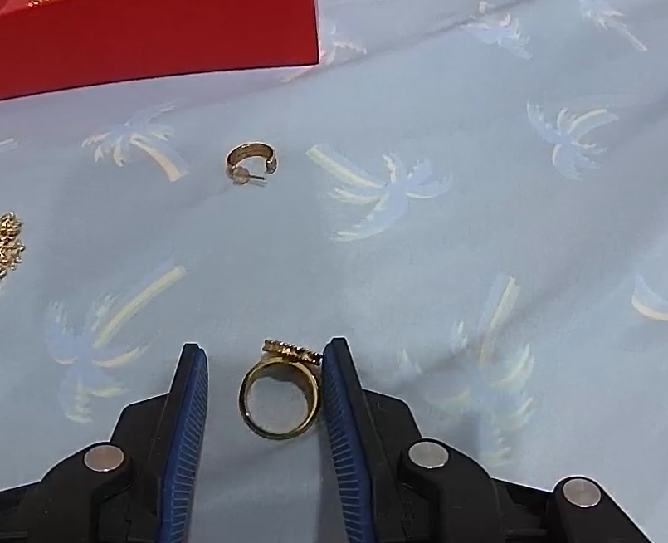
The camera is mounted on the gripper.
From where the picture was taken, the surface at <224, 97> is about 201 millimetres away.
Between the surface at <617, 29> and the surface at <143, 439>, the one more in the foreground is the surface at <143, 439>.
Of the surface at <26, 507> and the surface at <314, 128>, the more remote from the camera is the surface at <314, 128>.
